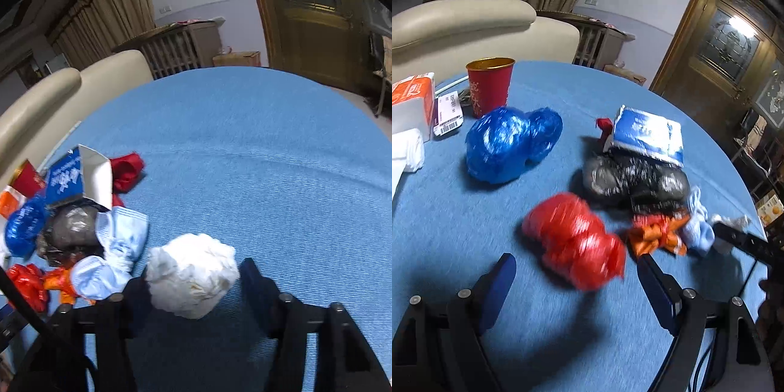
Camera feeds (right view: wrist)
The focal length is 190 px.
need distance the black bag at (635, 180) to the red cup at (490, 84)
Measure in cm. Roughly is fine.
~21 centimeters
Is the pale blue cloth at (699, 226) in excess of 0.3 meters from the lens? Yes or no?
no
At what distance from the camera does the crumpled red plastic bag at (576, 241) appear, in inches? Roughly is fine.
~4 inches
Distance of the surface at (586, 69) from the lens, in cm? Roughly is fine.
~52 centimeters
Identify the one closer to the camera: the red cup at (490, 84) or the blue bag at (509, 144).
the blue bag
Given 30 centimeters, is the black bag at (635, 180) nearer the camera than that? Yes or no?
yes
